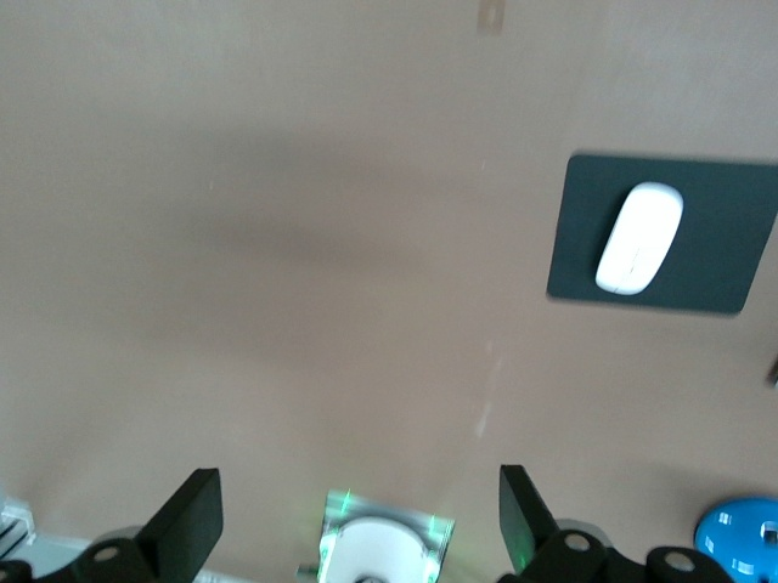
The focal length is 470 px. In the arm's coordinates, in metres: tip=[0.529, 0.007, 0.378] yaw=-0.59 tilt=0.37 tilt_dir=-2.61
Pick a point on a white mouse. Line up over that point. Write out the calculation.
White mouse: pixel (649, 218)
Going straight down, the gripper lands at: (441, 208)
Offset right in the picture ≈ 0.207 m
Offset up in the picture ≈ 0.000 m
Picture right, in the arm's axes = (cos(yaw), sin(yaw)) = (cos(-0.59), sin(-0.59)) = (0.831, -0.556)
Picture up, in the arm's axes = (-sin(yaw), cos(yaw)) = (0.556, 0.831)
Move = offset right · picture right + offset up · picture up = 0.207 · (0.831, -0.556) + 0.000 · (0.556, 0.831) = (0.172, -0.115) m
Target = tip + move = (0.529, 0.007) + (0.172, -0.115) = (0.701, -0.108) m
Distance to move = √(0.172² + (-0.115)²) = 0.207 m
Lined up to begin with (within 0.02 m)? 0.207 ≥ 0.02, so no
